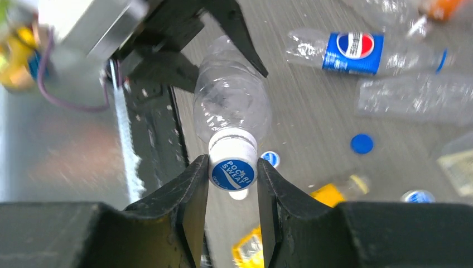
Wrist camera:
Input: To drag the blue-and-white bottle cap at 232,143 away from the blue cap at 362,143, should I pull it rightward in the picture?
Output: No
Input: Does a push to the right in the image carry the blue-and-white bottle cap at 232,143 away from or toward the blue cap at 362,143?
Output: Toward
